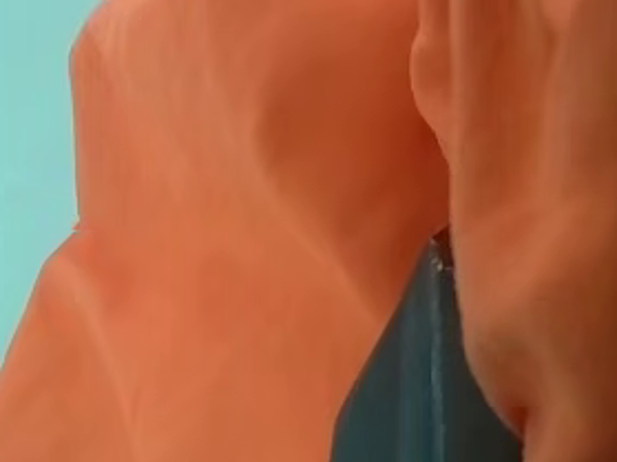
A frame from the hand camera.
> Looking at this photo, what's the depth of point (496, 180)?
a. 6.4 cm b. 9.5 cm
a
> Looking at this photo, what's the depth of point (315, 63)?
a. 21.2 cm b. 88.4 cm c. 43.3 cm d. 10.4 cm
d
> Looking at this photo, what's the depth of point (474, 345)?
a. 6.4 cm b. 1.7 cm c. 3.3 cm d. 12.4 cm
a
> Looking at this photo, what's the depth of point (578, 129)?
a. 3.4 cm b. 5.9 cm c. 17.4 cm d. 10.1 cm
b
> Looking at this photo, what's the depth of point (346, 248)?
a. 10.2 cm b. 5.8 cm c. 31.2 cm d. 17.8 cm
a
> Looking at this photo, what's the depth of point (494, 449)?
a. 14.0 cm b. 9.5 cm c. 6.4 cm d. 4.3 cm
c
